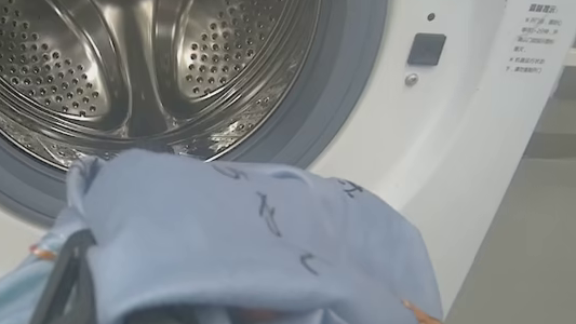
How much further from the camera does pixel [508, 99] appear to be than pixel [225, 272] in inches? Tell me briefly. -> Compared with pixel [225, 272], pixel [508, 99] is farther from the lens by 12.7 inches.
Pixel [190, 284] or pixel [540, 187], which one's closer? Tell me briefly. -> Between pixel [540, 187] and pixel [190, 284], the one closer to the camera is pixel [190, 284].
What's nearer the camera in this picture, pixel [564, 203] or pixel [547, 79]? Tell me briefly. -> Between pixel [547, 79] and pixel [564, 203], the nearer to the camera turns out to be pixel [547, 79].
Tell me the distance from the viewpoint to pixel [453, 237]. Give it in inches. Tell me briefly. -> In camera coordinates, pixel [453, 237] has a depth of 18.2 inches.
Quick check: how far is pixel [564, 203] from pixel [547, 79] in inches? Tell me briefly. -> The direct distance between pixel [564, 203] and pixel [547, 79] works out to 35.2 inches.
